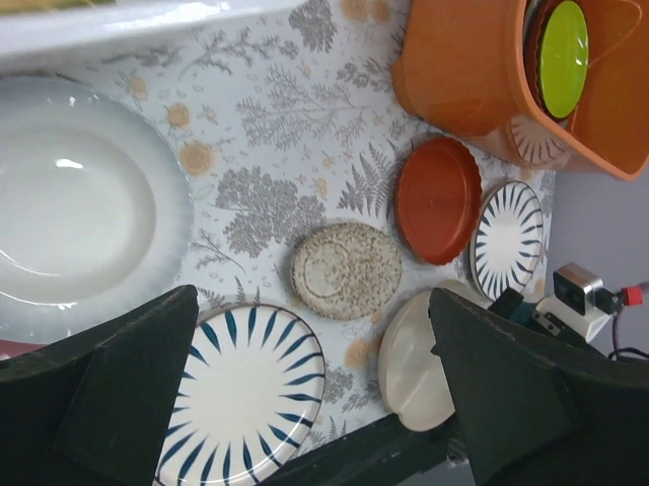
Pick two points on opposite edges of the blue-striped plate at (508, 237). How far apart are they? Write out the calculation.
True span ≈ 19.8 cm
Edge pixels: (488, 296), (527, 186)
Apparent span = √((527 - 488)² + (296 - 186)²) = 117 px
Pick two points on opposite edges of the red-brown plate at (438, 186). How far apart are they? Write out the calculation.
True span ≈ 17.1 cm
Edge pixels: (438, 138), (438, 264)
Apparent span = 264 - 138 = 126 px
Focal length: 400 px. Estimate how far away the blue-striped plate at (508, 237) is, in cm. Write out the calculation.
Depth = focal length · true span / apparent span = 400 · 19.8 / 117 = 67.7 cm
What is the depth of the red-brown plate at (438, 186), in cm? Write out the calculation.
Depth = focal length · true span / apparent span = 400 · 17.1 / 126 = 54.3 cm
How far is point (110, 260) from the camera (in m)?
0.313
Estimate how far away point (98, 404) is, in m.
0.083
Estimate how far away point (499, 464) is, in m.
0.093
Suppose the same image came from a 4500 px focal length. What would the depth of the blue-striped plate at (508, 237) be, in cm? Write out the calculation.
Depth = focal length · true span / apparent span = 4500 · 19.8 / 117 = 761.5 cm
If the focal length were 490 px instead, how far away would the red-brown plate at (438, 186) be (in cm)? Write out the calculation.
Depth = focal length · true span / apparent span = 490 · 17.1 / 126 = 66.5 cm
